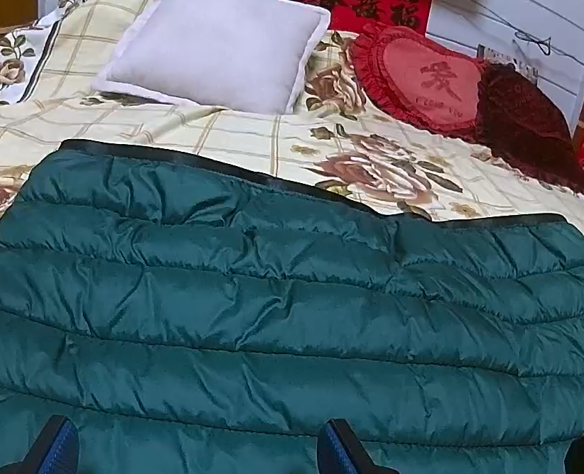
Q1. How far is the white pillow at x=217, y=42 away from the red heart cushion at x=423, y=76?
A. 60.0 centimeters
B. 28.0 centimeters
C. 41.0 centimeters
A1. A.

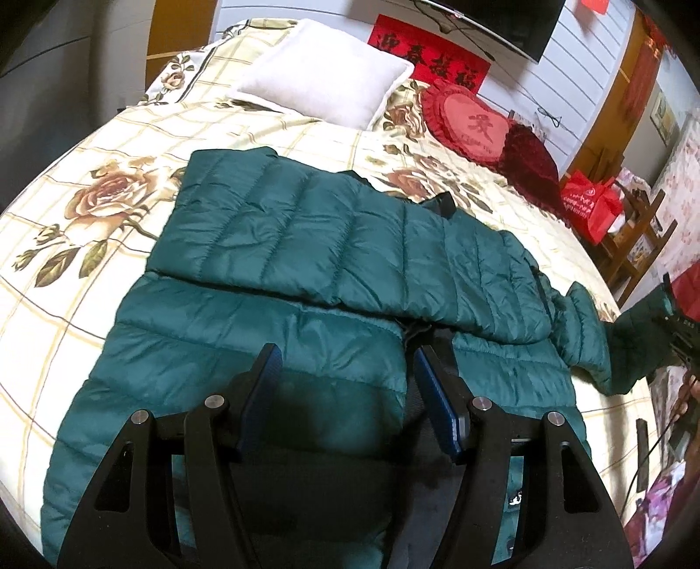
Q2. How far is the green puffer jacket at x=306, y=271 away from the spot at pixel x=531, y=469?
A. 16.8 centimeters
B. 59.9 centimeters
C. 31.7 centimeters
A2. A.

